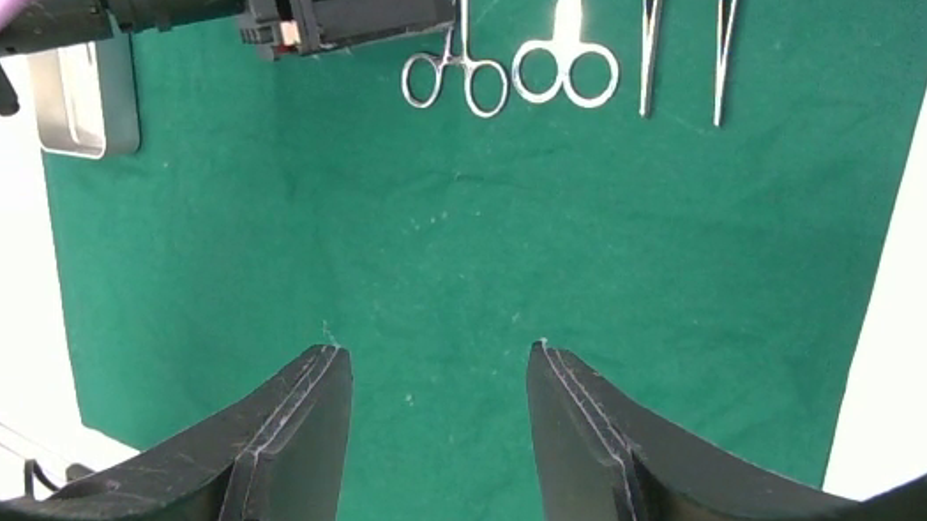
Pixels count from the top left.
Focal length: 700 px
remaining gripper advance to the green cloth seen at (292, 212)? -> 23.1 centimeters
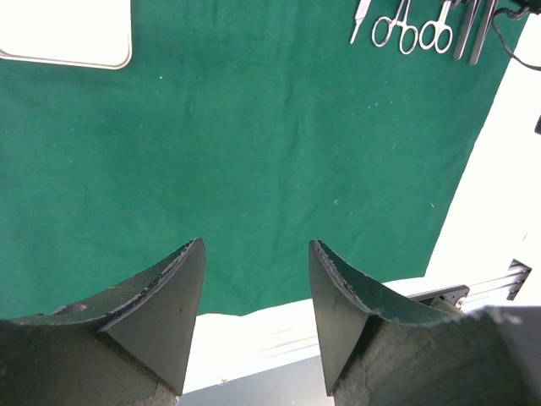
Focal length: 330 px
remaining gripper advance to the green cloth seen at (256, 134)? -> 18.3 centimeters
